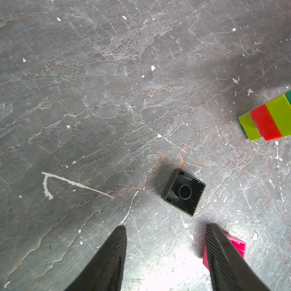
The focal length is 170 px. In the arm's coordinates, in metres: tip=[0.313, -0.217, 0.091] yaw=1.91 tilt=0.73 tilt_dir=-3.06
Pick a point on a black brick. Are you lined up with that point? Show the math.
Black brick: at (184, 191)
Spot straight below the gripper: (149, 214)
Gap right in the image ≈ 0.031 m
Gap up in the image ≈ 0.021 m
Image right, in the arm's axes = (cos(yaw), sin(yaw)) = (cos(1.91), sin(1.91)) = (-0.333, 0.943)
Image up, in the arm's axes = (-sin(yaw), cos(yaw)) = (-0.943, -0.333)
Move = gap right · image right + gap up · image up = 0.031 · (-0.333, 0.943) + 0.021 · (-0.943, -0.333) = (-0.030, 0.022) m
New position = tip + move = (0.313, -0.217) + (-0.030, 0.022) = (0.283, -0.195) m
Length of the move = √((-0.030)² + 0.022²) = 0.037 m
Lined up (within 0.02 m)? 0.037 ≥ 0.02, so no
